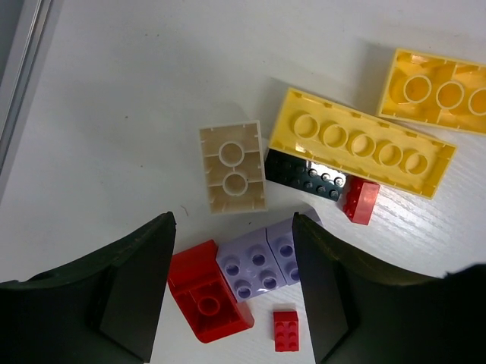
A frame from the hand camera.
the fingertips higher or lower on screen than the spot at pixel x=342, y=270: higher
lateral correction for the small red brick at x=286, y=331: right
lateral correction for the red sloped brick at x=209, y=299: left
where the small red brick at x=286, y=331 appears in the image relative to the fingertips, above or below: below
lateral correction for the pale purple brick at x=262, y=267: right
